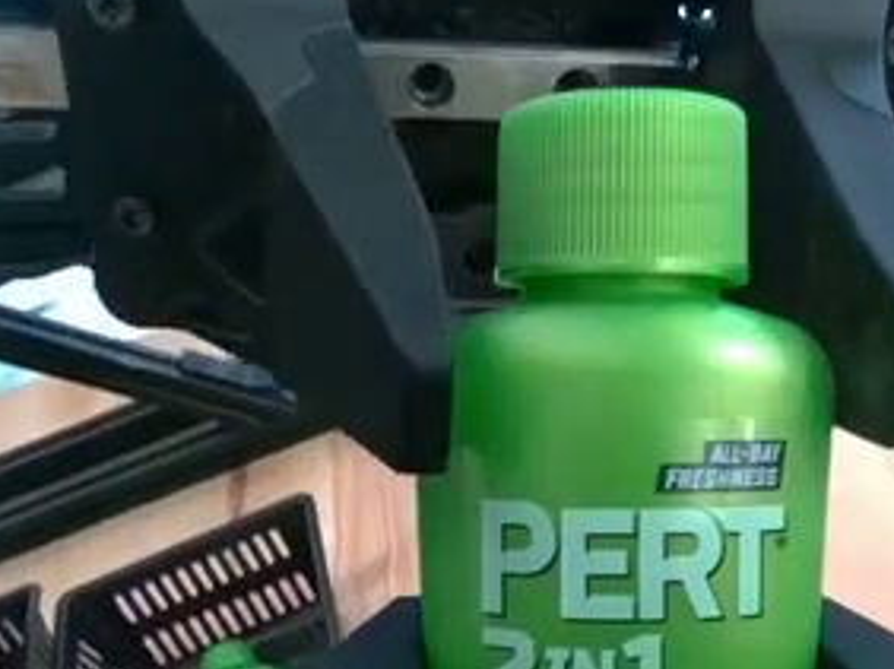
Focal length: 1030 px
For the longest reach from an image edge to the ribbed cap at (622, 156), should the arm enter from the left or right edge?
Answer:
left
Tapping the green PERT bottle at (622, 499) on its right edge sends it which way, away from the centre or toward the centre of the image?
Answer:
toward the centre
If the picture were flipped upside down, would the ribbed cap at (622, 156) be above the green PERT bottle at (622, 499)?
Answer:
no
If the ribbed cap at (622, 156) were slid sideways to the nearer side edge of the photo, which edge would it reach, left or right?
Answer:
right
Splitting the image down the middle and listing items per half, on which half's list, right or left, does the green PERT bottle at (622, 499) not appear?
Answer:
left
